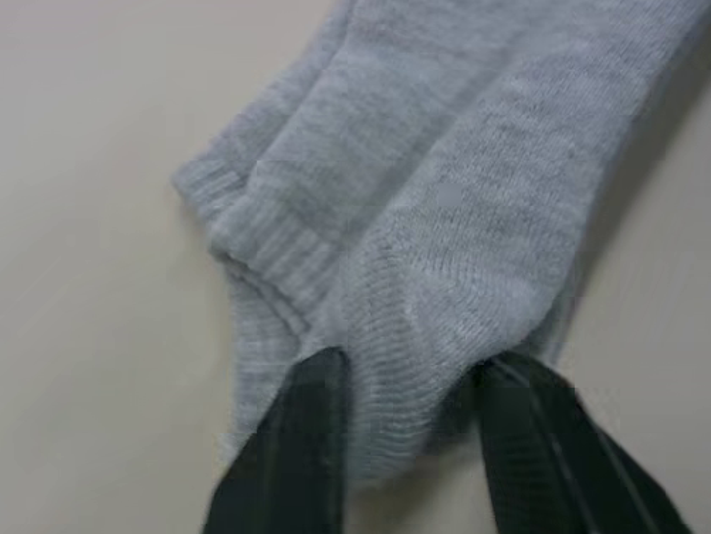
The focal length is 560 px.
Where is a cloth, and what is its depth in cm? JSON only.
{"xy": [393, 205], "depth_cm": 11.0}
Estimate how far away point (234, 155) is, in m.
0.13
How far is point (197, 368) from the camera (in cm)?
12.6
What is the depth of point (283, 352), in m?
0.11
